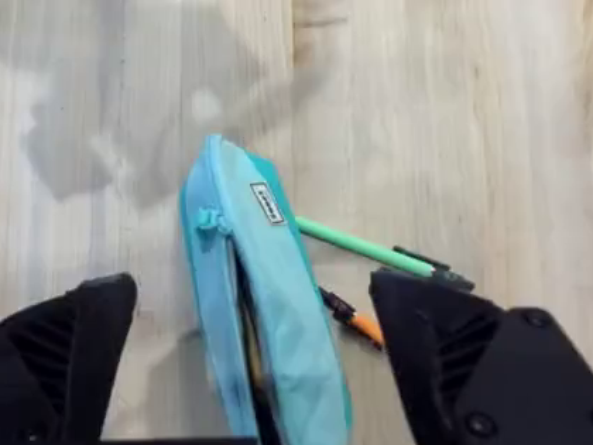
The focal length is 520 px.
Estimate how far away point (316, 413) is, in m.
0.310
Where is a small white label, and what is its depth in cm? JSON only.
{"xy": [261, 190], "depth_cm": 35.6}
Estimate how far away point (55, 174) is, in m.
0.408
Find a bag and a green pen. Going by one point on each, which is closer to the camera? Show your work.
Bag: pixel (274, 362), depth ≈ 29.8 cm
Green pen: pixel (318, 228), depth ≈ 38.8 cm
Comparison: 29.8 < 38.8
Closer to the camera: bag
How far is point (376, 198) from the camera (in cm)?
39.8
